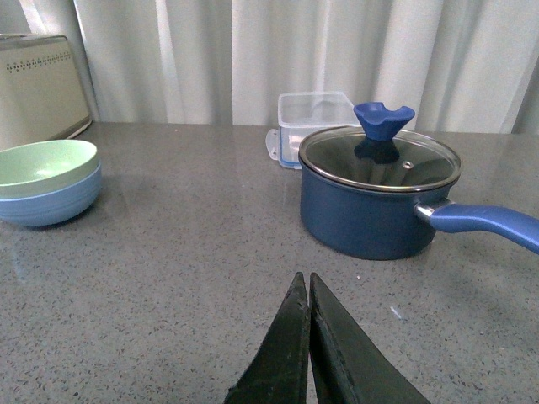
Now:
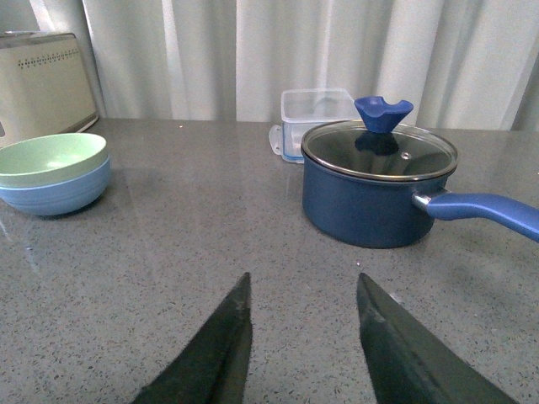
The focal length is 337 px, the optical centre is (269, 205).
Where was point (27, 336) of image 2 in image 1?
[9, 359]
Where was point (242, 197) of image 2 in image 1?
[238, 205]
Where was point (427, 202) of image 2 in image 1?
[430, 214]
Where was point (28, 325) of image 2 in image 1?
[11, 347]
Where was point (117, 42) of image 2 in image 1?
[110, 44]
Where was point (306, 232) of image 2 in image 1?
[304, 243]
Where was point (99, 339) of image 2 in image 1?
[86, 362]
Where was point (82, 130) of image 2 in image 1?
[74, 136]
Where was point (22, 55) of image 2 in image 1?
[11, 58]
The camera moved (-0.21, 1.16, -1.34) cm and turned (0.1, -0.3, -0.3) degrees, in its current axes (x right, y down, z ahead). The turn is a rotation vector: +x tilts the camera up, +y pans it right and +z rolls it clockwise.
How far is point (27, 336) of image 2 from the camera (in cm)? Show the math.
In image 1: (9, 359)
Lens distortion: small
Without the rotation = (9, 359) rotated by (-0.1, 0.3, 0.3) degrees = (11, 358)
Shift in y = 358 − 336 = 22 px
Pixels from centre = 358 − 205 = 153 px
Depth = (focal length × move down − pixels from centre × move ahead) / shift = (337 × 1.16 − 153 × (-1.34)) / 22 = (390.92 − (-205.02)) / 22 = 595.94 / 22 = 27.1 cm
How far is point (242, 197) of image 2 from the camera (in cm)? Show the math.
In image 1: (238, 205)
Lens distortion: small
Without the rotation = (238, 205) rotated by (-0.1, 0.3, 0.3) degrees = (240, 205)
Shift in y = 205 − 197 = 8 px, too small to triangulate
Depth by eye ≈ 45.9 cm
